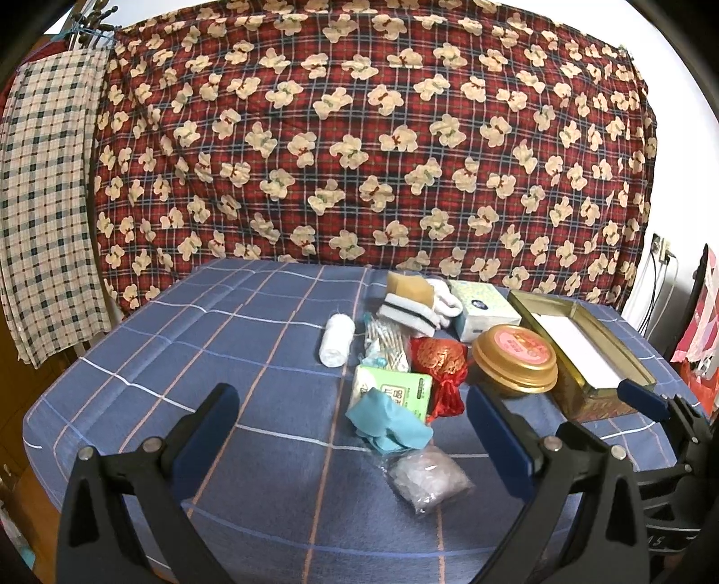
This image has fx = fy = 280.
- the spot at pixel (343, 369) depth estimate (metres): 0.304
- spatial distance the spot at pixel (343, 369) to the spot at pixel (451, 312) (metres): 0.179
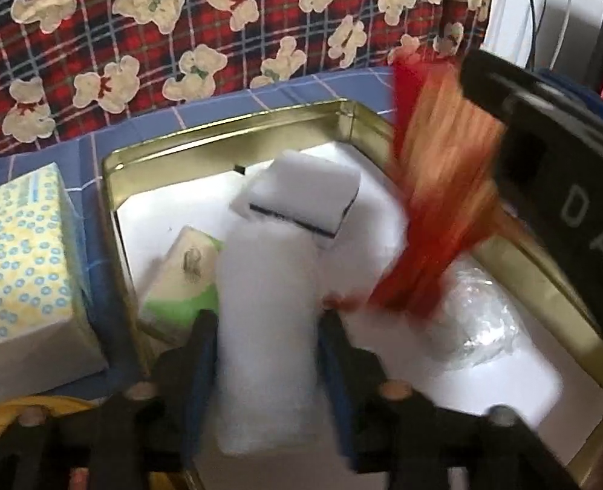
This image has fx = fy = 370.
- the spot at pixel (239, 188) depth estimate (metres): 0.256
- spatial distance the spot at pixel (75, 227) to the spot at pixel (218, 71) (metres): 0.251
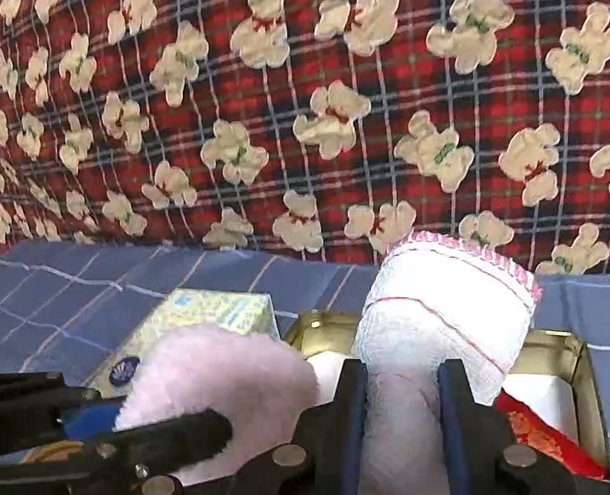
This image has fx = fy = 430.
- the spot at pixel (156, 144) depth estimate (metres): 0.458
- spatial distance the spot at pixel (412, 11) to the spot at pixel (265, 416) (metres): 0.323
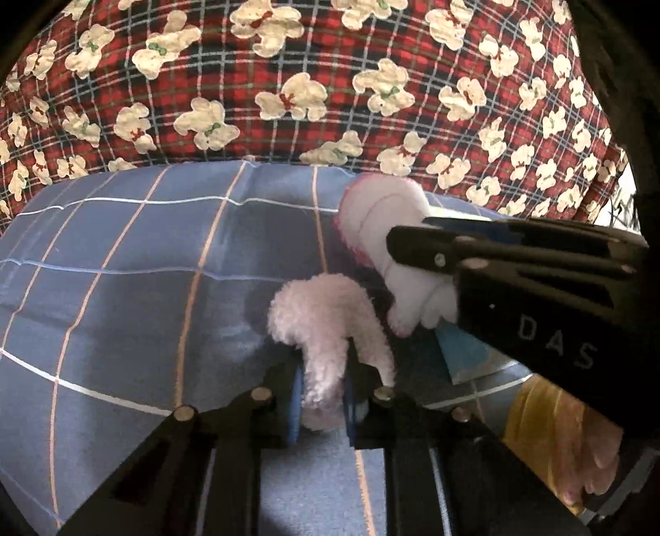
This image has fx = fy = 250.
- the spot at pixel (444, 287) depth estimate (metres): 0.104
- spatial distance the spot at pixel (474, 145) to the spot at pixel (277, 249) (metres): 0.327
